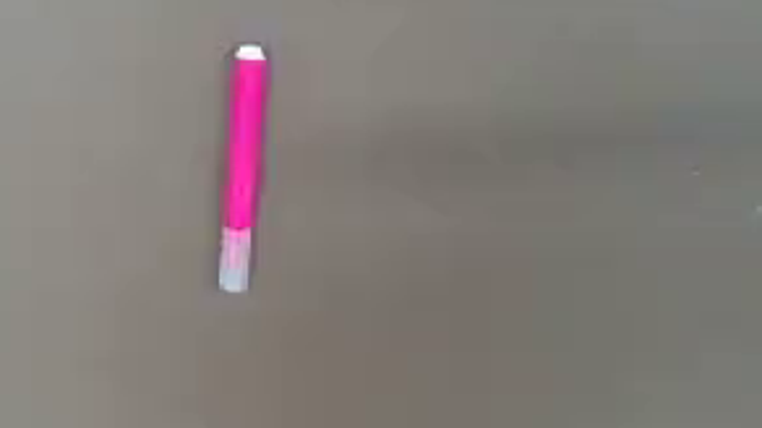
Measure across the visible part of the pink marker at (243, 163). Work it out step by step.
True size ≈ 13.3 cm
Edge pixels: (235, 291), (251, 46)
Size in the image = √((251 − 235)² + (291 − 46)²) = 246 px
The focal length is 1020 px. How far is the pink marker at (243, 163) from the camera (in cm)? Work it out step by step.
Depth = focal length × true size ÷ size in the image = 1020 × 13.3 ÷ 246 = 55.1 cm
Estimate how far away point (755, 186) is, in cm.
55.5
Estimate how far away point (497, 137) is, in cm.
54.2
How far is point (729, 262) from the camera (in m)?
0.568
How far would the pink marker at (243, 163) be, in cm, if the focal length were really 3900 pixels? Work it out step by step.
Depth = focal length × true size ÷ size in the image = 3900 × 13.3 ÷ 246 = 210.9 cm
